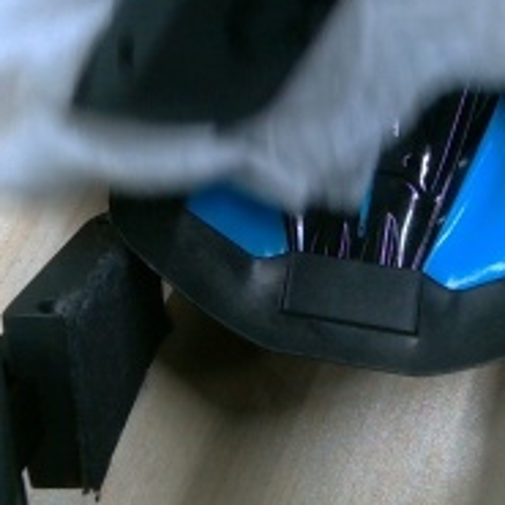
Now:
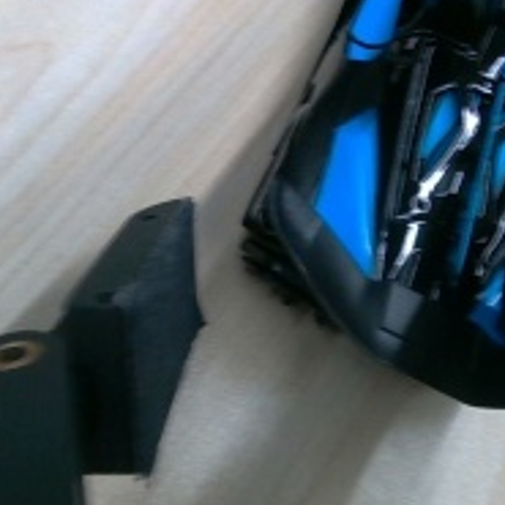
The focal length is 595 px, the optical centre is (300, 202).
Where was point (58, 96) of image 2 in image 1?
out of view
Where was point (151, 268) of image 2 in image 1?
on the gripper
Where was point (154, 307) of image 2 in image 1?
on the gripper
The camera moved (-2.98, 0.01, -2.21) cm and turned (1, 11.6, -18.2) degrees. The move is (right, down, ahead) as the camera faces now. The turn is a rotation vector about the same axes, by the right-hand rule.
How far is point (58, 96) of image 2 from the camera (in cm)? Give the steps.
Match in image 1: out of view, so can't triangulate
Depth: about 12.5 cm
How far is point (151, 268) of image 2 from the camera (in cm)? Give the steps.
Match in image 1: it moves with the camera, so can't triangulate
Depth: about 7.2 cm
